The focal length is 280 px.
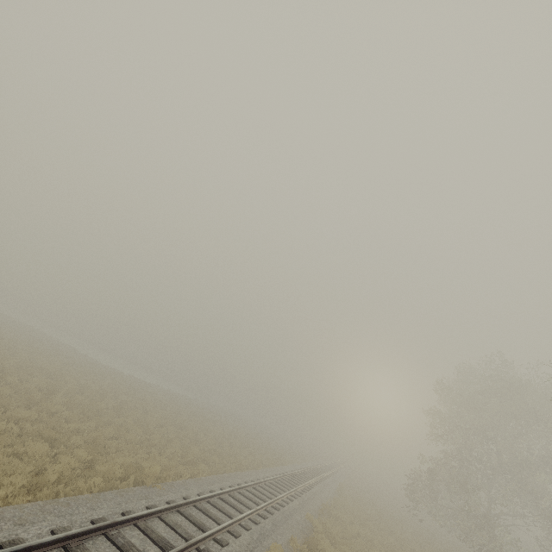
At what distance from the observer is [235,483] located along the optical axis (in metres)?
15.0

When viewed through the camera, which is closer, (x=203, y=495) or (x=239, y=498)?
(x=203, y=495)

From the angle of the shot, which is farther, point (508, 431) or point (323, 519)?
point (508, 431)

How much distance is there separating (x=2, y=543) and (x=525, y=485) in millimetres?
31655

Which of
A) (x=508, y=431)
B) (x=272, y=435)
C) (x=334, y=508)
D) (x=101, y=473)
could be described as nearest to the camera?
(x=101, y=473)

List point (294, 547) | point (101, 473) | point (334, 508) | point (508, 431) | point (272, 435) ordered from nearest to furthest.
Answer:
point (101, 473)
point (294, 547)
point (334, 508)
point (508, 431)
point (272, 435)

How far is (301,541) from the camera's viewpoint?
1234 centimetres

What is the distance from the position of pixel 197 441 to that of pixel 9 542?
59.0 feet

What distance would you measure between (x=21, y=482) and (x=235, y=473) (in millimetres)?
12756

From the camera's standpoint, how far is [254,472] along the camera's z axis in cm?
1984

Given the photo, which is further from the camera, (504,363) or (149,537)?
(504,363)

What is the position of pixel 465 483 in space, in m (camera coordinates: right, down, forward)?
(15.72, 17.23, 22.92)

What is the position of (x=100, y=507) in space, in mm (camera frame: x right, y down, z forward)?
(-5092, 6719, 8008)

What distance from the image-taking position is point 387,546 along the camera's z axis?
1719cm

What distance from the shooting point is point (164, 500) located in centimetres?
971

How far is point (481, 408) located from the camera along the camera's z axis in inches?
956

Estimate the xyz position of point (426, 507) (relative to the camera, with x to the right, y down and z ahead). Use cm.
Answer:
(1337, 2057, 2452)

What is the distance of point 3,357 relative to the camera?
18.8m

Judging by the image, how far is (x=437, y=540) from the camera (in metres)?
26.8

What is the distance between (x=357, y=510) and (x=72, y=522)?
2512 centimetres
